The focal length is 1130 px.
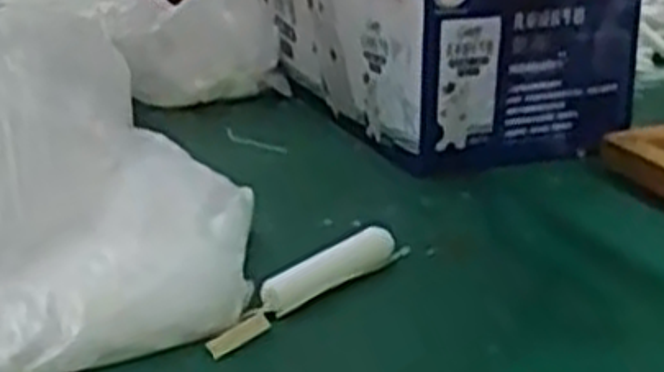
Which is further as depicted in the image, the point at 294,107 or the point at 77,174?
the point at 294,107

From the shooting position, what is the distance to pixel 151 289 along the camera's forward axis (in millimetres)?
501

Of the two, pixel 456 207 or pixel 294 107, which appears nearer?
pixel 456 207

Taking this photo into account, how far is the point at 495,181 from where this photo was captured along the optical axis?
0.734m

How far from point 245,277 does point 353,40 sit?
294 millimetres

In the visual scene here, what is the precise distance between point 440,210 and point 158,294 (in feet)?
0.801

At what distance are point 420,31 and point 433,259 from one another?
16.6 cm

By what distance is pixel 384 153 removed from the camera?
761mm

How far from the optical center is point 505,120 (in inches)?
29.51

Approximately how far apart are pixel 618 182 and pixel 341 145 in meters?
0.185

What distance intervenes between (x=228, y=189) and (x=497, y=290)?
0.150 meters

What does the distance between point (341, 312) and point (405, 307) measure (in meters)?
0.032

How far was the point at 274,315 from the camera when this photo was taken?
533mm

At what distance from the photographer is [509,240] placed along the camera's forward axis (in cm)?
65.0

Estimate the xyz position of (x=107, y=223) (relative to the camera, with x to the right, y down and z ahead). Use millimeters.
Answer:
(-110, 18, 547)

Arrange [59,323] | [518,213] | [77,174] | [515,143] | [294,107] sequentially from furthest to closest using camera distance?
[294,107], [515,143], [518,213], [77,174], [59,323]

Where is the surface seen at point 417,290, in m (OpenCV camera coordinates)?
(0.043, 0.053, 0.574)

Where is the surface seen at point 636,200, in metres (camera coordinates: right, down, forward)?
(0.187, 0.009, 0.705)

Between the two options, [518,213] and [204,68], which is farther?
[204,68]

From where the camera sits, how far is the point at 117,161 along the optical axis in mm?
636

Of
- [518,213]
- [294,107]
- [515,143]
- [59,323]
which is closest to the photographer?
[59,323]

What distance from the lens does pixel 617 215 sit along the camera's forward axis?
68.0 centimetres

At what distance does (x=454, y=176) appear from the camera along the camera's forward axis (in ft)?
2.410
